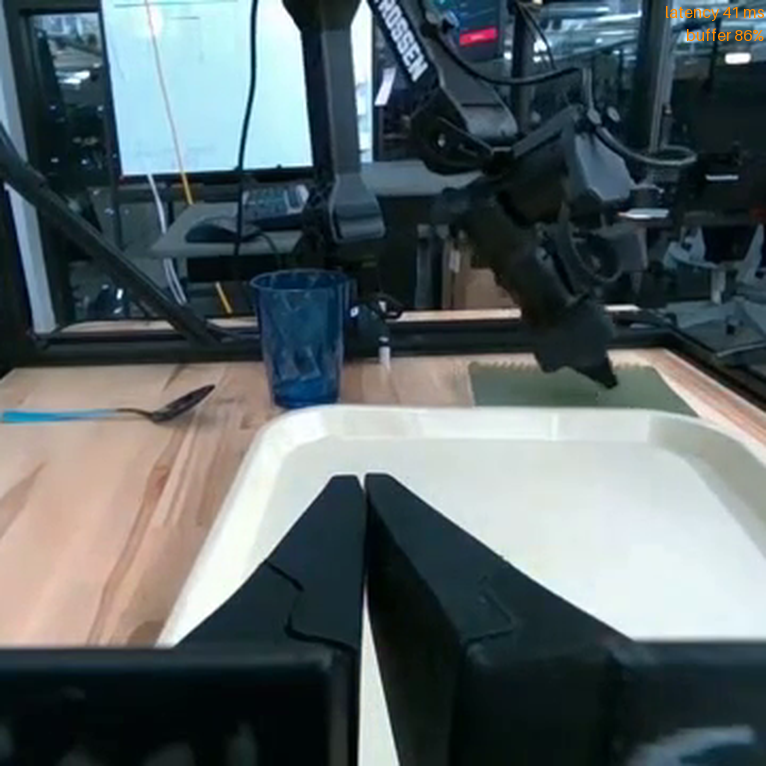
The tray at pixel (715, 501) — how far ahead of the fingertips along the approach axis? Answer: ~30.0 cm
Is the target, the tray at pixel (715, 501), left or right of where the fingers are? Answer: Right
